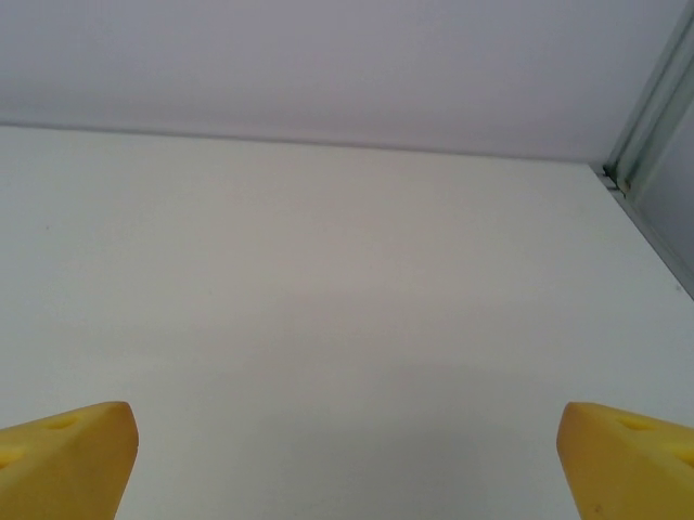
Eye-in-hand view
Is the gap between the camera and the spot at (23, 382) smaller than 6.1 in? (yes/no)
no
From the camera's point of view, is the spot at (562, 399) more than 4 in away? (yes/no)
yes
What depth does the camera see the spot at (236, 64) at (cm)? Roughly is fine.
Approximately 46 cm.
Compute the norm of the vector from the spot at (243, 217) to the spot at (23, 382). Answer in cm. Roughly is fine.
About 19 cm.
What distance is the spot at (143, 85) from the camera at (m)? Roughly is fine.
Around 0.48 m.
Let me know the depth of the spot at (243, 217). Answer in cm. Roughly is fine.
Approximately 36 cm.
